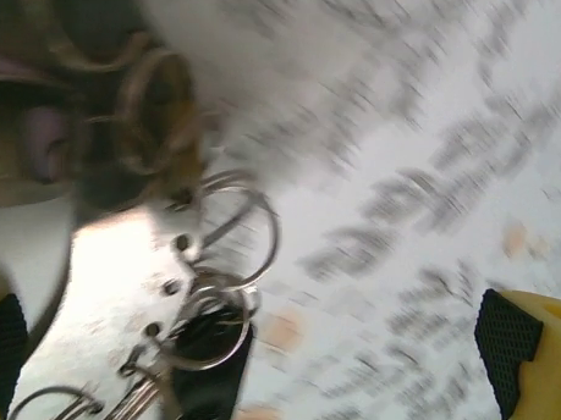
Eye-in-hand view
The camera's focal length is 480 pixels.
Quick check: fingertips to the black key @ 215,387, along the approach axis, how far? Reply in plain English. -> Depth-wise, along the approach, the black key @ 215,387 lies in front of the fingers by 0.6 inches.
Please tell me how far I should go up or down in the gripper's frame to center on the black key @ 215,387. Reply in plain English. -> The gripper's vertical error to the black key @ 215,387, expressed in its own frame, is 1.6 inches down.
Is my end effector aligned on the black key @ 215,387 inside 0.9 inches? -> No
